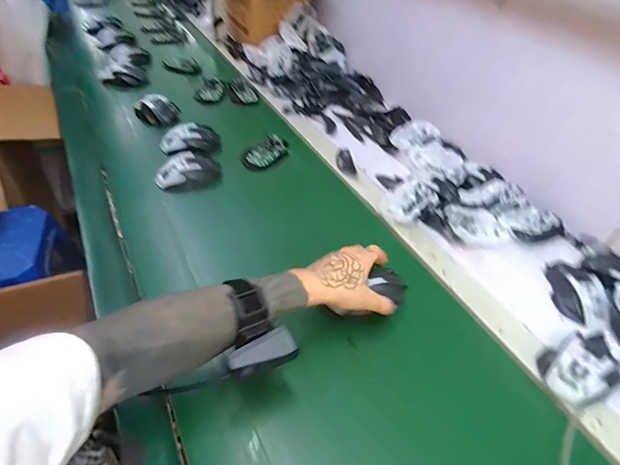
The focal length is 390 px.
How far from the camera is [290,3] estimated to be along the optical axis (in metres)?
1.130

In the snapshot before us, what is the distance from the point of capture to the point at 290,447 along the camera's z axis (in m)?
0.648

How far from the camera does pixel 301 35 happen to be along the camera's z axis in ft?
3.796

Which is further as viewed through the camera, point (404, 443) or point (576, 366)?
point (404, 443)

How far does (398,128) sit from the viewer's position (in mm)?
884

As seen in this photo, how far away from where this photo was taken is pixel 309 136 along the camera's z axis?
880mm

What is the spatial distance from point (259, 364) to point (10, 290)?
545 mm

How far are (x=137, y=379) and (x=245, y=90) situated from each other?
2.761 feet

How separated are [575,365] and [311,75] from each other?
88.0 cm

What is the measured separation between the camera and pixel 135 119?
0.901 meters

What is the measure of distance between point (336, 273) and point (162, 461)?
269 millimetres

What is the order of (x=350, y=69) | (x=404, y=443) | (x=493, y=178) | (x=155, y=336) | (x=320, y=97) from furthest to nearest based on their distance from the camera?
(x=350, y=69)
(x=320, y=97)
(x=493, y=178)
(x=404, y=443)
(x=155, y=336)

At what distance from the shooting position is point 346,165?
31.44 inches

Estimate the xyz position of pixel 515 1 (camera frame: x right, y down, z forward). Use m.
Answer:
(0.360, -0.405, 0.689)

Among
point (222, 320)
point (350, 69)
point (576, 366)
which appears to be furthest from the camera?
point (350, 69)

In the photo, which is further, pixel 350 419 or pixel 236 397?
pixel 350 419

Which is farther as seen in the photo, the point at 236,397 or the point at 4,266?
the point at 4,266

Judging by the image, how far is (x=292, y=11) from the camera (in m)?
1.128

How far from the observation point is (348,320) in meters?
0.529

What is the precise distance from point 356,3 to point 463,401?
1010mm

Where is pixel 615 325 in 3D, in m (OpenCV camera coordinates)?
(0.423, 0.128, 0.544)

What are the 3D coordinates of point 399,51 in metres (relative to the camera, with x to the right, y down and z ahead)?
(0.232, -0.469, 1.015)

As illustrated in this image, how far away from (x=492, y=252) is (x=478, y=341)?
0.490 ft
